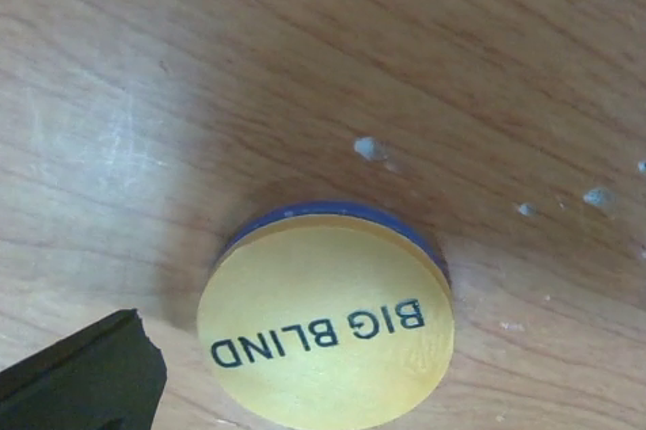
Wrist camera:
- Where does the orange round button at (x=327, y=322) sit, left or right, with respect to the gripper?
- From what I can see, left.
